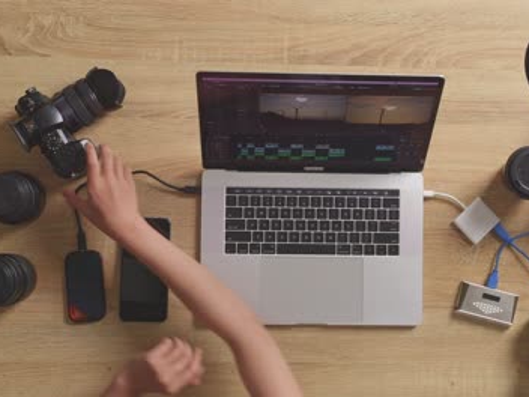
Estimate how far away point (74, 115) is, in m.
1.004
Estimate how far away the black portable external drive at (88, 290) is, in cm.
101.7
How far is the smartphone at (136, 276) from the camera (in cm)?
102.4
